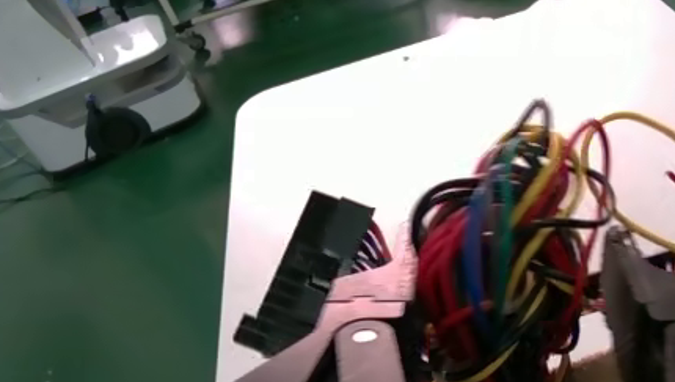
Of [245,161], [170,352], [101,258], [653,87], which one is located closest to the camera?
[653,87]

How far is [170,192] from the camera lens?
2242mm

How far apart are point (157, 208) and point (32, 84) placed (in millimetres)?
589

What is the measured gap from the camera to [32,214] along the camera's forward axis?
2.417 metres

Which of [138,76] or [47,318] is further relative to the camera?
[138,76]

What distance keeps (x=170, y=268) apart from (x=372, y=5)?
146.9 centimetres

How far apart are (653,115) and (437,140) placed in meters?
0.232

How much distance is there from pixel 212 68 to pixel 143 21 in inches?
13.57

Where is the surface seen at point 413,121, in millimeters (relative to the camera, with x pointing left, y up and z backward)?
(-90, 80, -797)

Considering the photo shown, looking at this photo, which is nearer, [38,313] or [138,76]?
[38,313]

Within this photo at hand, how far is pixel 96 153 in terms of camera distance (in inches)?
97.69

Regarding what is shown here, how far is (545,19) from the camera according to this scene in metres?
0.891

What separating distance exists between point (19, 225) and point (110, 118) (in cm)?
43.6

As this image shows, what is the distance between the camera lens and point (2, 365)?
6.085 ft

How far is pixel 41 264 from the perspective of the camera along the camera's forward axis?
2161mm

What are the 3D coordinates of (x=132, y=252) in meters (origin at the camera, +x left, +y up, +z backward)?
(0.557, -0.176, -2.054)

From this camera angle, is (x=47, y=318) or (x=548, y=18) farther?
(x=47, y=318)

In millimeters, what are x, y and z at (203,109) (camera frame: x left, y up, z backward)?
(461, 288, -2618)

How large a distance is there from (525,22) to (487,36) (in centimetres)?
5.6

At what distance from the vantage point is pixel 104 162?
253.5 centimetres

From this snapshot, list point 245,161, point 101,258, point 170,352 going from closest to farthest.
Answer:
point 245,161, point 170,352, point 101,258

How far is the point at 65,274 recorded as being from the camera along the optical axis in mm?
2081

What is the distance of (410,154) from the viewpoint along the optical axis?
29.43 inches
